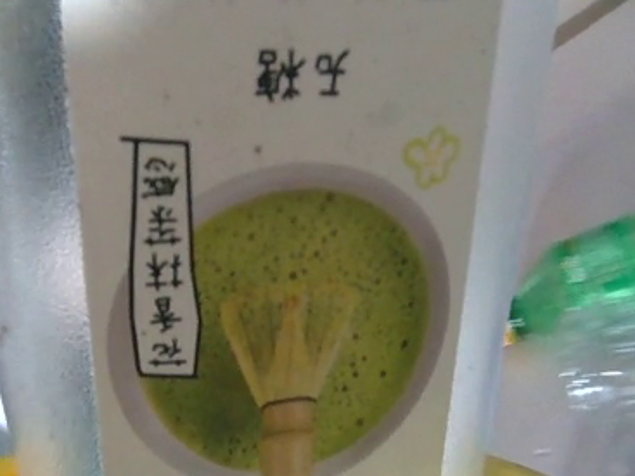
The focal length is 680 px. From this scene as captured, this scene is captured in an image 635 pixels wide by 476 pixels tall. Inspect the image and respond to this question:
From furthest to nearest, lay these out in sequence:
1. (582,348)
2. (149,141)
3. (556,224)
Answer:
(556,224), (582,348), (149,141)

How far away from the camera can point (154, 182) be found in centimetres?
6.0

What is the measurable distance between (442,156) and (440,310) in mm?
16

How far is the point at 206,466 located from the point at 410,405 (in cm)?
2.2

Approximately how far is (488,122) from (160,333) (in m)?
0.037

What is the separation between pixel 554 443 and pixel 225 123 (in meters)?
0.351

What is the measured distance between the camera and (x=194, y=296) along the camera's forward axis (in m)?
0.064

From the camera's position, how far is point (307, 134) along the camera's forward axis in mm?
62

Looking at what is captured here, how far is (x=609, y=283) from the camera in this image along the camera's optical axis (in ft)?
1.185

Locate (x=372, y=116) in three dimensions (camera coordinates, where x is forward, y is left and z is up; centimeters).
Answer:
(6.3, -0.5, 1.1)

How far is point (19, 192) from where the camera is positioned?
0.058 metres

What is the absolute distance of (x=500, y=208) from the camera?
69 millimetres

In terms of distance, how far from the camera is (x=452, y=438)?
7.4 cm

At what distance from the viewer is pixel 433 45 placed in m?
0.062

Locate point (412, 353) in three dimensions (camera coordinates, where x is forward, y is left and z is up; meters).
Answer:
(0.070, -0.010, -0.012)

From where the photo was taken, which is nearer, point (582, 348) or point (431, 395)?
point (431, 395)

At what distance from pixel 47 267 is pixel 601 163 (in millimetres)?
511

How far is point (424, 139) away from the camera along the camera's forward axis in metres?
0.064

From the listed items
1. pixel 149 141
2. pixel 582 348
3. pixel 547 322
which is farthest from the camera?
pixel 547 322

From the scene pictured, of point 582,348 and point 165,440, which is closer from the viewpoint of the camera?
point 165,440

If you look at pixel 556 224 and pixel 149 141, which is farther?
pixel 556 224

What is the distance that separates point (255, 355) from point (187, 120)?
2.4cm

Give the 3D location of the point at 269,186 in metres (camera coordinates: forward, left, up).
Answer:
(0.062, 0.005, 0.005)
